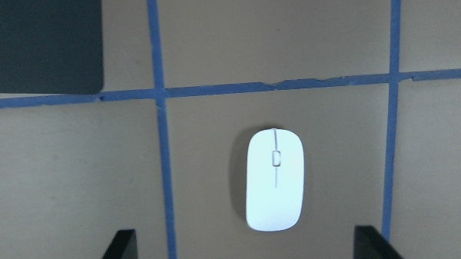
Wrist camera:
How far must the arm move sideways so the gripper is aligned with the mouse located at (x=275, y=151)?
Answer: right by 4.6 centimeters
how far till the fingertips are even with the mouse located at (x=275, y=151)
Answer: 19.7 centimeters
